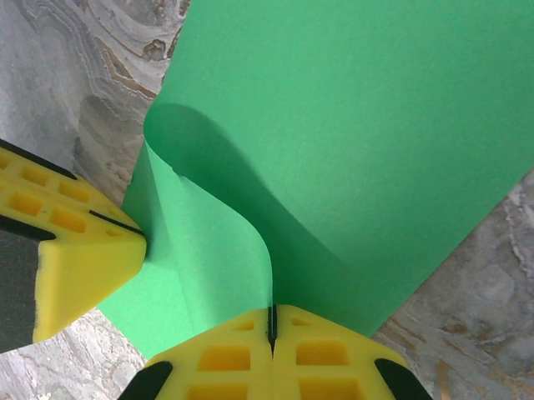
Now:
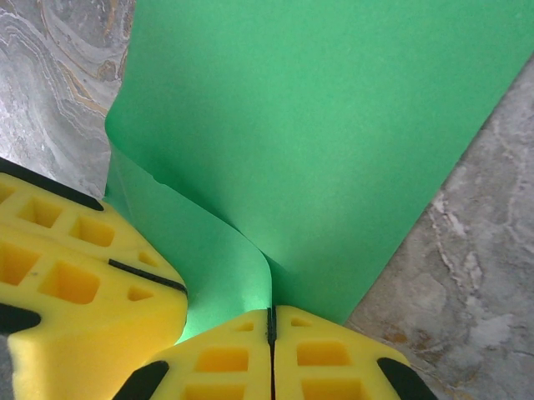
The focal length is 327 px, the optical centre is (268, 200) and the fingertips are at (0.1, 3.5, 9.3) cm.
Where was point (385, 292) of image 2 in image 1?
[449, 282]
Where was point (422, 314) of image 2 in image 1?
[486, 305]
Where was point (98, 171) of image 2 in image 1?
[130, 154]
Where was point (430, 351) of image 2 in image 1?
[491, 342]
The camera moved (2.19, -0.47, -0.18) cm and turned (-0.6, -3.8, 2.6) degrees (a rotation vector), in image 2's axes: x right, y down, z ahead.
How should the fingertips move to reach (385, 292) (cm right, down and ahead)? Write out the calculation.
Match in image 1: (449, 282)
Lens distortion: small
Corrected for the turn = (449, 282) rotated by (0.6, 3.8, -2.6) degrees = (482, 273)
Disparity in x = 482 - 385 = 97 px
Pixels from centre = 482 - 268 = 214 px
Depth = (focal length × move right - pixels from centre × move ahead) / disparity = (327 × 2.19 - 214 × (-0.18)) / 97 = (716.13 - (-38.52)) / 97 = 754.65 / 97 = 7.8 cm
Right of the camera = (x - centre x) × depth / focal length = (385 - 268) × 7.8 / 327 = 2.8 cm
Down from the camera = (y - centre y) × depth / focal length = (292 - 200) × 7.8 / 327 = 2.2 cm
Offset = (right, down, depth) - fingertips = (2.8, 2.2, 7.8) - (0.1, 3.5, 9.3) = (2.7, -1.3, -1.5) cm
Between the fingers? no
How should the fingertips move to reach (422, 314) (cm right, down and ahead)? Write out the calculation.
Match in image 1: (486, 305)
Lens distortion: small
Corrected for the turn = (486, 305) rotated by (0.6, 3.8, -2.6) degrees = (523, 295)
Disparity in x = 523 - 422 = 101 px
Pixels from centre = 523 - 268 = 255 px
Depth = (focal length × move right - pixels from centre × move ahead) / disparity = (327 × 2.19 - 255 × (-0.18)) / 101 = (716.13 - (-45.9)) / 101 = 762.03 / 101 = 7.5 cm
Right of the camera = (x - centre x) × depth / focal length = (422 - 268) × 7.5 / 327 = 3.5 cm
Down from the camera = (y - centre y) × depth / focal length = (314 - 200) × 7.5 / 327 = 2.6 cm
Offset = (right, down, depth) - fingertips = (3.5, 2.6, 7.5) - (0.1, 3.5, 9.3) = (3.4, -0.9, -1.8) cm
Between the fingers? maybe
